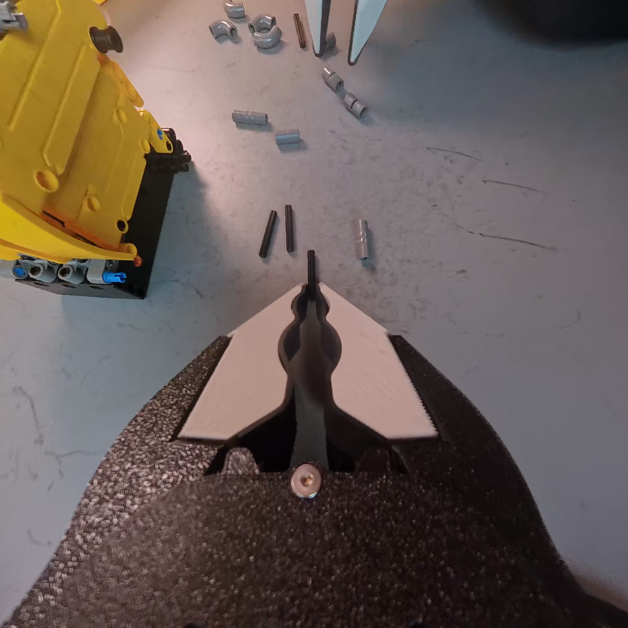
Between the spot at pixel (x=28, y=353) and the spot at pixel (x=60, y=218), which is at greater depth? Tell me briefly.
I think the spot at pixel (x=28, y=353).

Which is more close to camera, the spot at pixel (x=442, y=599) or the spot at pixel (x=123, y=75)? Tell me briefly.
Pretty sure it's the spot at pixel (x=442, y=599).

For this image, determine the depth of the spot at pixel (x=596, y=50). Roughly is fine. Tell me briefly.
That's 18 cm.

